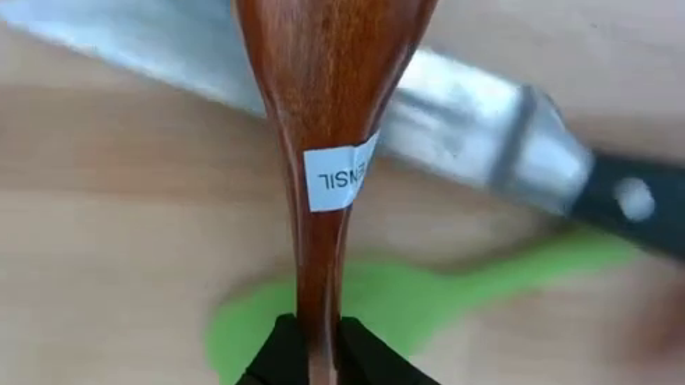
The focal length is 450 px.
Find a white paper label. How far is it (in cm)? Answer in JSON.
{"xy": [335, 165], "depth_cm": 8.5}
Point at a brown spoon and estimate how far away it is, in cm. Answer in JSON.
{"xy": [332, 46], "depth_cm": 7.6}
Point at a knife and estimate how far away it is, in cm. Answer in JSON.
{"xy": [475, 130], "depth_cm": 10.2}
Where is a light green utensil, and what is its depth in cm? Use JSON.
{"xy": [406, 300], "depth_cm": 12.0}
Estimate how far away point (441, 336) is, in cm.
12.9
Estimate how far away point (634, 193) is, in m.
0.104
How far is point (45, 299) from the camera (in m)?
0.124
